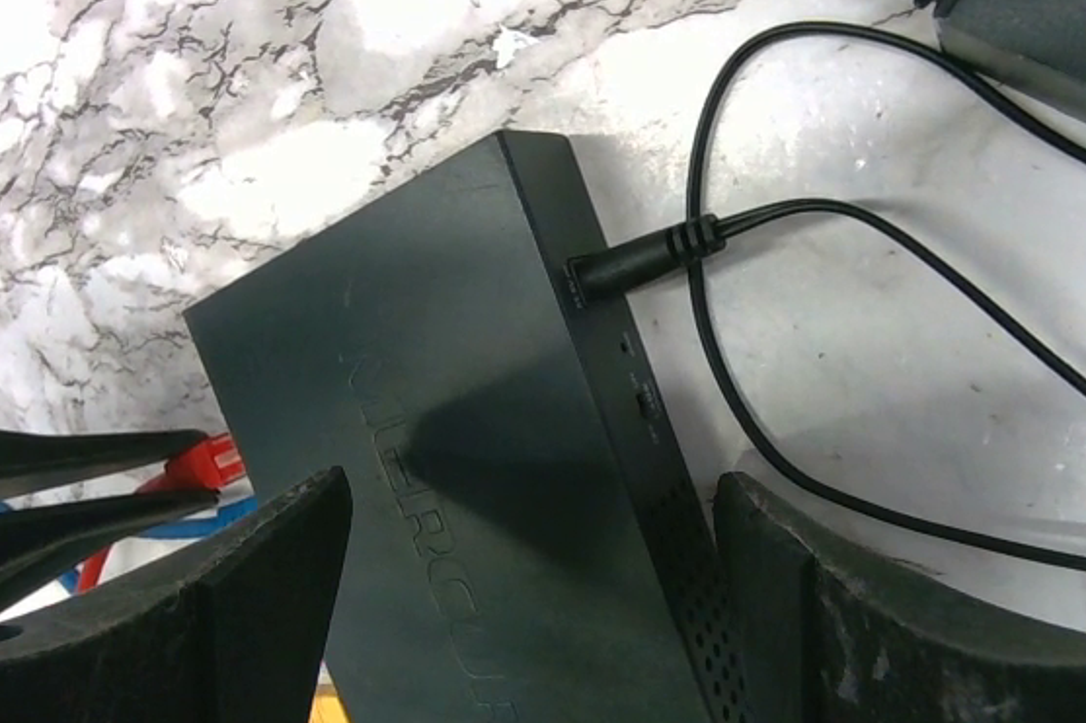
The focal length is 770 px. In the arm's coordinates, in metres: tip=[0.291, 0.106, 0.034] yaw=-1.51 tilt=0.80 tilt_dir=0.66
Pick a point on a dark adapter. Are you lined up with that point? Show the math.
Dark adapter: pixel (1063, 4)
Where the gripper would land if it went straight down: (529, 491)
Gap right in the picture ≈ 0.079 m
Gap up in the picture ≈ 0.074 m
Picture right, in the arm's axes = (cos(yaw), sin(yaw)) = (cos(-1.51), sin(-1.51)) = (0.061, -0.998)
Picture up, in the arm's axes = (-sin(yaw), cos(yaw)) = (0.998, 0.061)
Move = gap right · picture right + gap up · picture up = 0.079 · (0.061, -0.998) + 0.074 · (0.998, 0.061) = (0.079, -0.074) m
Target = tip + move = (0.291, 0.106) + (0.079, -0.074) = (0.370, 0.032) m
Distance to move = √(0.079² + (-0.074)²) = 0.108 m
Lined up (within 0.02 m)? 0.108 ≥ 0.02, so no
